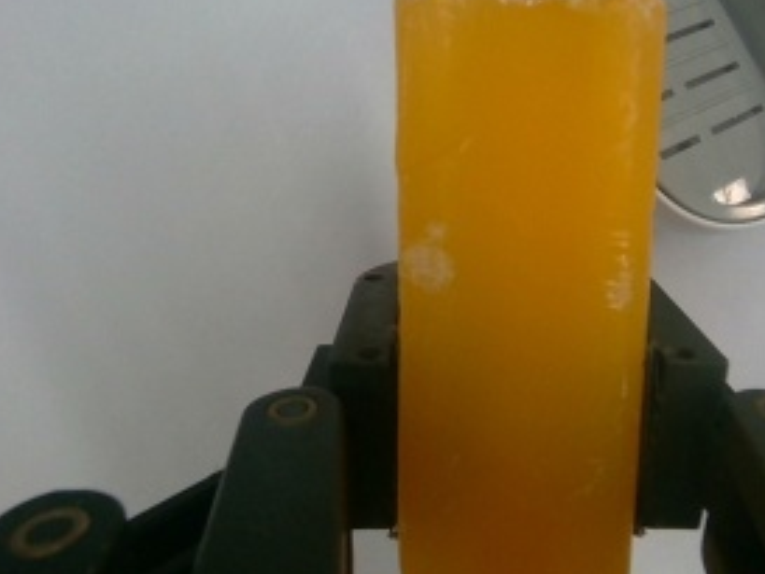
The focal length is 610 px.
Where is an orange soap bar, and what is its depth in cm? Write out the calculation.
Pixel: (528, 71)
Edges: (402, 295), (645, 295)
Apparent size = 645 − 402 = 243 px
Actual size ≈ 2.9 cm
Distance = focal length × actual size ÷ apparent size = 610 × 2.9 ÷ 243 = 7.3 cm
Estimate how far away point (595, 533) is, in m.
0.07
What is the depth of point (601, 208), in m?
0.07
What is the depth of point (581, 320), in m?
0.07
